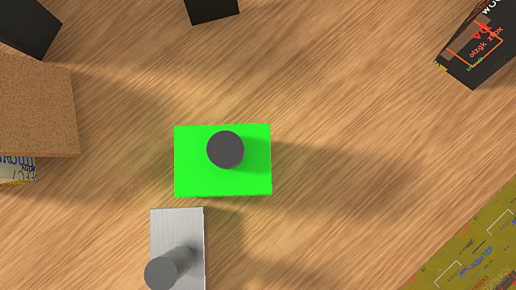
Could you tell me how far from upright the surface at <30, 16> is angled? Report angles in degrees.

0

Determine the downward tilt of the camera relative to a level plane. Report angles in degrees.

82

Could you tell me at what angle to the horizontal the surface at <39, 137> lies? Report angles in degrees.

64

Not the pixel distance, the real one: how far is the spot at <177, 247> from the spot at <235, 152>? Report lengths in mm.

93

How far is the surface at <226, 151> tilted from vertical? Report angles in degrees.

90

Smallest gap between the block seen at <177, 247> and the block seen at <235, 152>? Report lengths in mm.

7

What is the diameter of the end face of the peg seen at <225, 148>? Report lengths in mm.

23

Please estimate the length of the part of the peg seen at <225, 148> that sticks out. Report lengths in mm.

14

